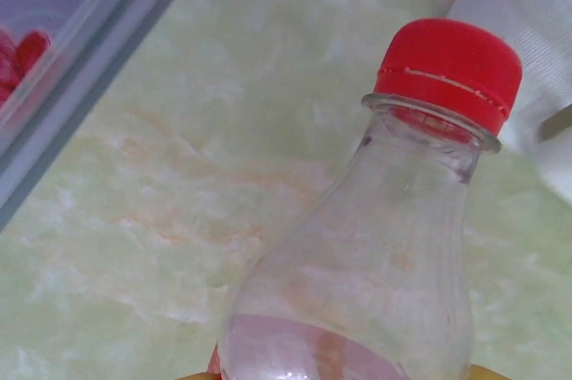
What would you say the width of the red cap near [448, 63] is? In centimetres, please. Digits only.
1.7

